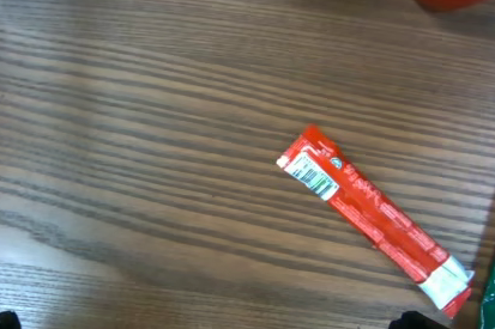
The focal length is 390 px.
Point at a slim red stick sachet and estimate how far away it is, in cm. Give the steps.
Location: (312, 160)
Endpoints: (294, 143), (468, 297)
Size in the image = √((468 - 294)² + (297 - 143)²) = 232 px
Actual size ≈ 14.9 cm
Depth = focal length · actual size / size in the image = 390 · 14.9 / 232 = 25.0 cm
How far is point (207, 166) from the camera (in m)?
0.249
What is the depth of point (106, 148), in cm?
24.9
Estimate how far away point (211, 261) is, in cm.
25.7
